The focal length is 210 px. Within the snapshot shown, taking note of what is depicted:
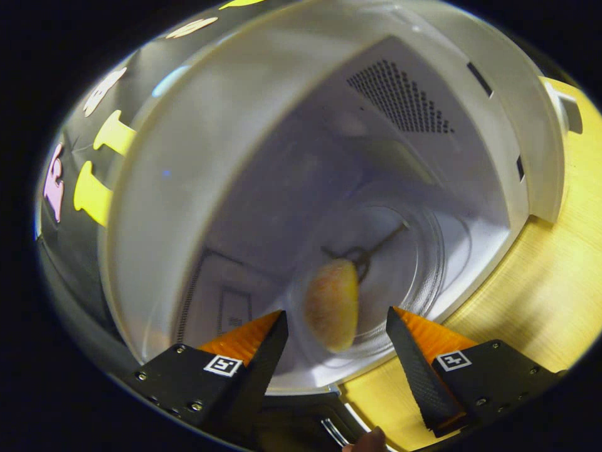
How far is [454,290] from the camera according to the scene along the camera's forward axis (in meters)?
0.118

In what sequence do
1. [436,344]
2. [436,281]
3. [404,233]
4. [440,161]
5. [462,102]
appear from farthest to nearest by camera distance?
[404,233] > [436,281] > [440,161] > [436,344] > [462,102]

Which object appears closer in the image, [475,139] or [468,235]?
[475,139]

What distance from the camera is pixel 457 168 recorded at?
0.334ft

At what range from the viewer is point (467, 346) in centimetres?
5.8

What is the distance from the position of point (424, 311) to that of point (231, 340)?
0.153 meters

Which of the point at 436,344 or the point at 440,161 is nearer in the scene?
the point at 436,344

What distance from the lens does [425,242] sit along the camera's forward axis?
0.164 meters

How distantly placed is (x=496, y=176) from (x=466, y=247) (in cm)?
8.2

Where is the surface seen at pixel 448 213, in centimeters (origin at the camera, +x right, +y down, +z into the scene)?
(13.8, -1.4, 15.4)

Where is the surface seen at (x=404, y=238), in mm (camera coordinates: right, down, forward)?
(106, 15, 189)

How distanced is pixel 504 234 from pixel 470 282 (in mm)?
54

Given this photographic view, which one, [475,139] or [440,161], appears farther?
[440,161]

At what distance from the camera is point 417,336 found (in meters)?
0.084

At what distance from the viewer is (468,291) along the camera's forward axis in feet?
0.386

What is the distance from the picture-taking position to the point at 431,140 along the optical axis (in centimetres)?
9.9

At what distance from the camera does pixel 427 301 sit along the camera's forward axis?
136 millimetres

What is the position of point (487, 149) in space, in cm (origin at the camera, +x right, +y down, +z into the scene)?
(9.3, -4.7, 6.2)

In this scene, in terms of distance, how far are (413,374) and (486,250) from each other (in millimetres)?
122

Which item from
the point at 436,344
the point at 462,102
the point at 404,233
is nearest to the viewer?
the point at 462,102

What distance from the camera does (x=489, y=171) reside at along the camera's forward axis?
74 millimetres

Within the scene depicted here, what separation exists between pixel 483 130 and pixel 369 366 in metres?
0.247

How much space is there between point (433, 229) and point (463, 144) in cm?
10.9
